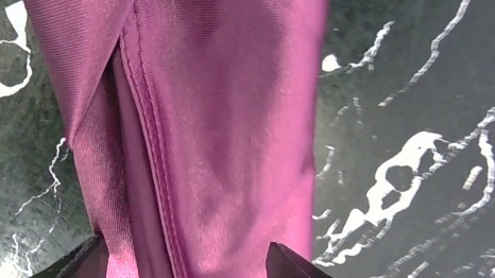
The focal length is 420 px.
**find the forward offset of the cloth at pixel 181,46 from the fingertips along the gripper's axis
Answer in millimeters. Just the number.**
37

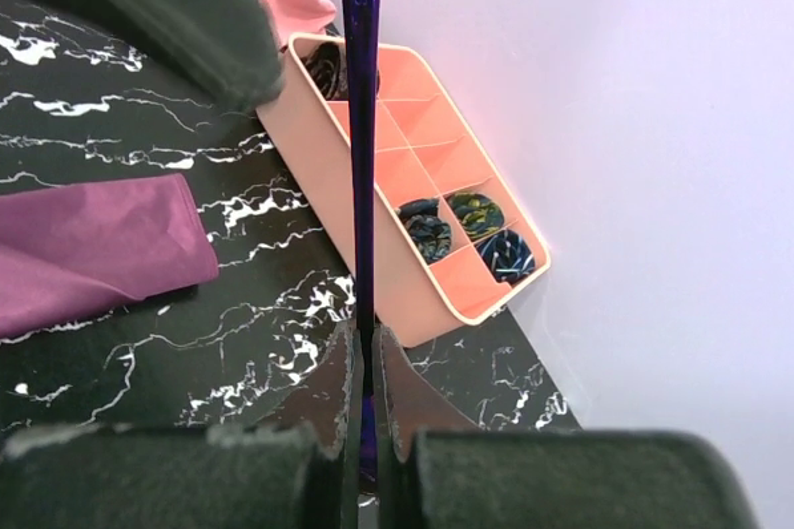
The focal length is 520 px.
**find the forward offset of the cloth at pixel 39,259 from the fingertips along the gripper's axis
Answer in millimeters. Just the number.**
112

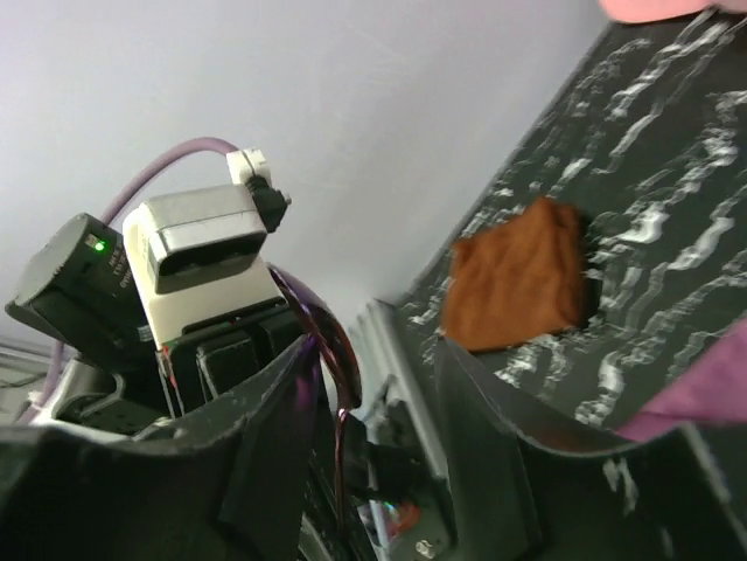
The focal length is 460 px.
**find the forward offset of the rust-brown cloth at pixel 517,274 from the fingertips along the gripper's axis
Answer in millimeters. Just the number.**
243

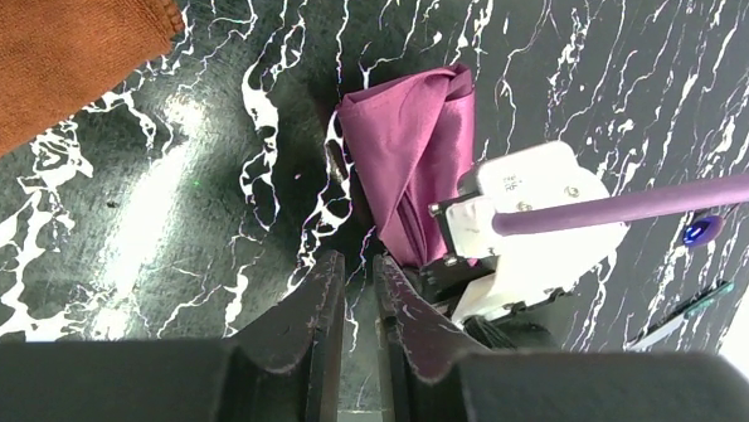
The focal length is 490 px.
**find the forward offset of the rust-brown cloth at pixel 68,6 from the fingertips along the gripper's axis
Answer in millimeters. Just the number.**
89

